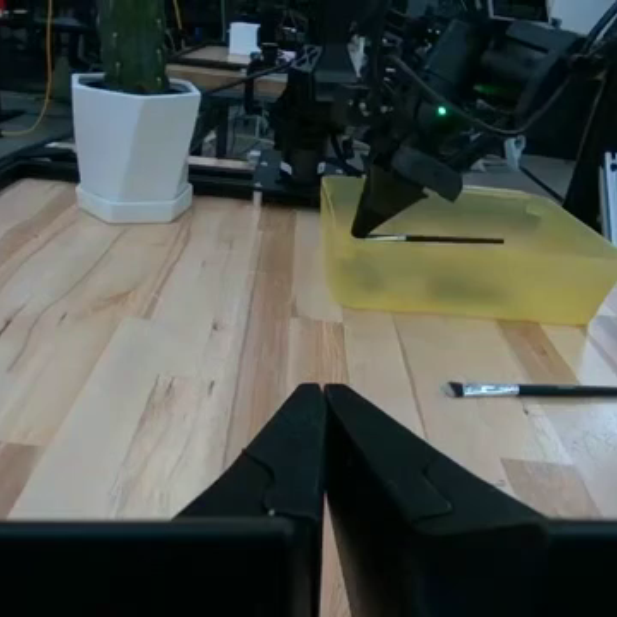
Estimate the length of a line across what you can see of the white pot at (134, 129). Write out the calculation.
Actual span: about 13.3 cm
Edges: (136, 95), (136, 221)
Apparent span = 221 - 95 = 126 px
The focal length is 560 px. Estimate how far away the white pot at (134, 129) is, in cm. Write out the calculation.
Distance from the camera = focal length * actual span / apparent span = 560 * 13.3 / 126 = 59.1 cm
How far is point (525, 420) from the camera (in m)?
0.372
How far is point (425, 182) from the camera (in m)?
0.439
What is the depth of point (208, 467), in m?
0.310
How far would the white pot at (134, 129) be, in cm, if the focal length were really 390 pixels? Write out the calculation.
Distance from the camera = focal length * actual span / apparent span = 390 * 13.3 / 126 = 41.2 cm
